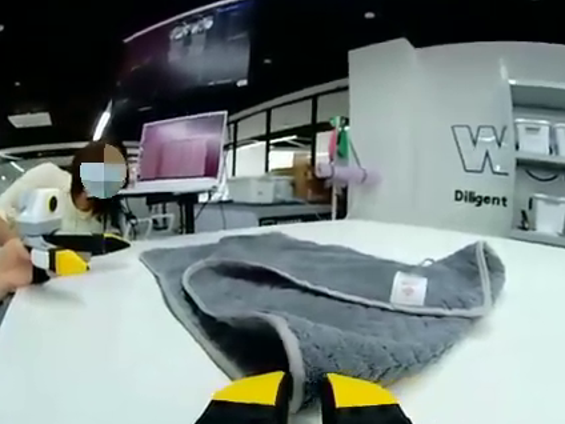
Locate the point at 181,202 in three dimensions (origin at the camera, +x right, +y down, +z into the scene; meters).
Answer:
(-0.355, -0.042, 0.958)

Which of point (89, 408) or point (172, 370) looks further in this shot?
point (172, 370)

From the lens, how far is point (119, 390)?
126mm

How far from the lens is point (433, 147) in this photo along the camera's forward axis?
2.459 m

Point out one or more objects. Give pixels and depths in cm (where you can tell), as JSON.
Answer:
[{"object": "small white label", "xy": [408, 290]}, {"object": "towel", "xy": [323, 300], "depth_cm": 24.4}, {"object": "counter", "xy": [96, 366], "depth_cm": 14.5}]

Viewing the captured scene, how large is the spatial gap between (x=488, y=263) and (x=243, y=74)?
2.486 feet

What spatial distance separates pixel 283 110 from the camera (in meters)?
4.612

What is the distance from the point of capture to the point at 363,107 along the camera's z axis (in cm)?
279.3

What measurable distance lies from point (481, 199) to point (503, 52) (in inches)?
62.16

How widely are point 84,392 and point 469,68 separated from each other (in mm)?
3227

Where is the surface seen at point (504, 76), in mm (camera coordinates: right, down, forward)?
(1565, -1065, 1410)

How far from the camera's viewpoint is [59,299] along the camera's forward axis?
0.812 ft

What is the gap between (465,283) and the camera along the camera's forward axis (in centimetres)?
24.1

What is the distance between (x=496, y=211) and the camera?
204.5 cm

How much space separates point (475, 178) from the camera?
2.191 meters

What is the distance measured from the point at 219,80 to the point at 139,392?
826 mm

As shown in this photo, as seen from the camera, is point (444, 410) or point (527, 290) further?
point (527, 290)

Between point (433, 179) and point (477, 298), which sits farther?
point (433, 179)
